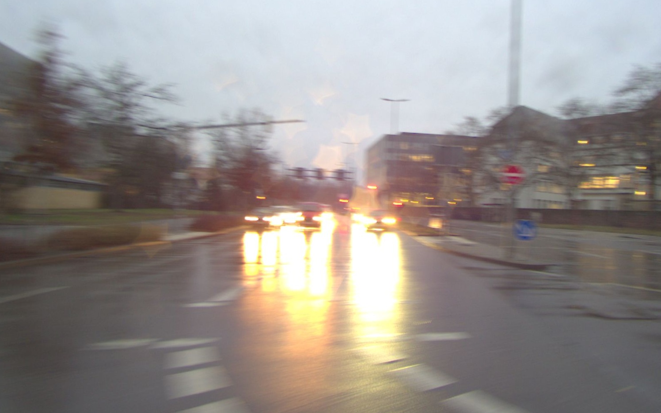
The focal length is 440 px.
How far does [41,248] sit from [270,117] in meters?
11.8

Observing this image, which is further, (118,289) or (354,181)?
(354,181)

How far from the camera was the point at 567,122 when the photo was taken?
204 feet

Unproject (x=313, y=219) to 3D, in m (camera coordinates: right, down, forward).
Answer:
(-1.17, 0.86, 29.79)

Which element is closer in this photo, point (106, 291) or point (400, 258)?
point (106, 291)

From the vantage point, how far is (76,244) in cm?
1394

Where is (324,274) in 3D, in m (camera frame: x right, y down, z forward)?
(-0.12, 1.48, 10.01)

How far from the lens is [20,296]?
7.36m

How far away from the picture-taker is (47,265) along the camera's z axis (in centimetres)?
1174

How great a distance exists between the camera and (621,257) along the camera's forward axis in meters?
13.9

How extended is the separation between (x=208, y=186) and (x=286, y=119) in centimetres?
4888

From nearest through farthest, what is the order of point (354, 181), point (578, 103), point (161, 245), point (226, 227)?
point (161, 245)
point (226, 227)
point (578, 103)
point (354, 181)

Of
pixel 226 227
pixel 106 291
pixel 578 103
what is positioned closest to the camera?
pixel 106 291

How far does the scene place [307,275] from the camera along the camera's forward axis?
9.82m

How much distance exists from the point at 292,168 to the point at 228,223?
138ft

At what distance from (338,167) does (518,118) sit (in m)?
30.5

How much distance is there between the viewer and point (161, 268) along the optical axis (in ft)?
35.2

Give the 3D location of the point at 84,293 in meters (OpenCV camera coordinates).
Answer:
(-4.21, 1.44, 7.69)

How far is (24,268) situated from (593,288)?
1296 cm

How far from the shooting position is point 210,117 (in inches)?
3054

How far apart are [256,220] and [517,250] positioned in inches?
718

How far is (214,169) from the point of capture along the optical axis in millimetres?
68778

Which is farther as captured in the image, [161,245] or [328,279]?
[161,245]
